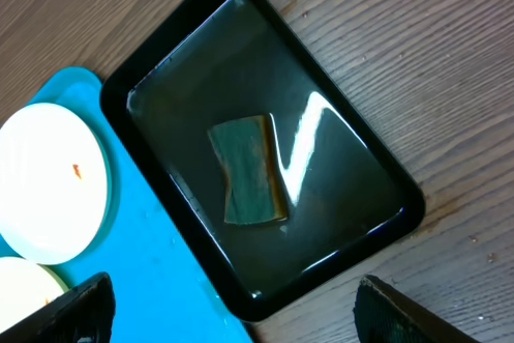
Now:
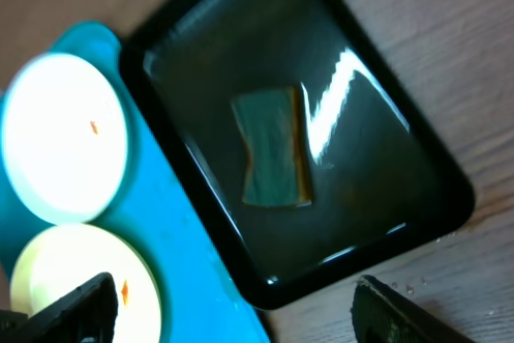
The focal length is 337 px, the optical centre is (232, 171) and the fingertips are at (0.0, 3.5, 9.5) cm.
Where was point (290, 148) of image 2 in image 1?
[263, 169]
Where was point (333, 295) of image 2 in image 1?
[315, 303]
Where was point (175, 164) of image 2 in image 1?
[158, 191]
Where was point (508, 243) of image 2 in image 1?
[461, 240]
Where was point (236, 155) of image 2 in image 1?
[216, 180]
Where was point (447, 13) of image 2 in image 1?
[388, 43]
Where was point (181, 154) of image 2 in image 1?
[164, 182]
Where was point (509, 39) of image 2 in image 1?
[440, 63]
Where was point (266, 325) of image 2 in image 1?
[255, 338]
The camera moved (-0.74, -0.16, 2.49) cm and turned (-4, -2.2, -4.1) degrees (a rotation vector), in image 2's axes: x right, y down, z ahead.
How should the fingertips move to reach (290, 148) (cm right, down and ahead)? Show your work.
In image 1: (263, 169)
Lens distortion: small
Corrected for the turn = (263, 169) rotated by (4, 2.2, 4.1) degrees = (277, 148)
Disparity in x = 277 - 290 = -13 px
Pixels from centre = 277 - 232 = 45 px
Depth = (focal length * move right - pixels from centre * move ahead) / disparity = (337 * (-0.74) - 45 * 2.49) / (-13) = (-249.38 - 112.05) / (-13) = -361.43 / (-13) = 27.8 cm
Right of the camera = (x - centre x) * depth / focal length = (290 - 232) * 27.8 / 337 = 4.8 cm
Down from the camera = (y - centre y) * depth / focal length = (148 - 171) * 27.8 / 337 = -1.9 cm
Offset = (right, down, depth) - fingertips = (4.8, -1.9, 27.8) - (0.0, 3.5, 9.5) = (4.8, -5.4, 18.3) cm
Between the fingers? no
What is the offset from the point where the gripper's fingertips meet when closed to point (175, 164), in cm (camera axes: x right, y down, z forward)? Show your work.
In image 1: (158, 191)
Lens distortion: small
Corrected for the turn = (158, 191) rotated by (4, 2.2, 4.1) degrees = (171, 163)
Disparity in x = 171 - 175 = -4 px, too small to triangulate
Depth by eye: about 31.6 cm
Right of the camera = (x - centre x) * depth / focal length = (175 - 232) * 31.6 / 337 = -5.3 cm
Down from the camera = (y - centre y) * depth / focal length = (164 - 171) * 31.6 / 337 = -0.7 cm
Offset = (right, down, depth) - fingertips = (-5.3, -0.7, 31.6) - (0.0, 3.5, 9.5) = (-5.3, -4.2, 22.1) cm
Between the fingers? no
